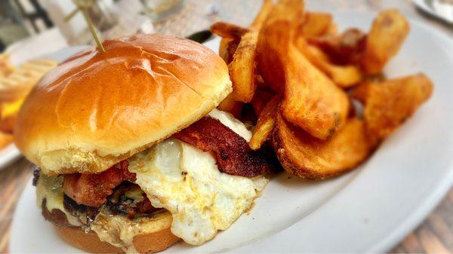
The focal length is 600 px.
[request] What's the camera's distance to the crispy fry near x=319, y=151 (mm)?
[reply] approx. 328 millimeters
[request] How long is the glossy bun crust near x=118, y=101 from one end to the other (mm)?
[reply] approx. 113 millimeters
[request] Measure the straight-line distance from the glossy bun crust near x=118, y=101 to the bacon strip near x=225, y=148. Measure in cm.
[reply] approx. 6.5 centimeters
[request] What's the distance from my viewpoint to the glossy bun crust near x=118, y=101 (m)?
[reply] approx. 0.297 meters
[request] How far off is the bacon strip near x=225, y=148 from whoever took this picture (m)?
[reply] approx. 0.326 meters
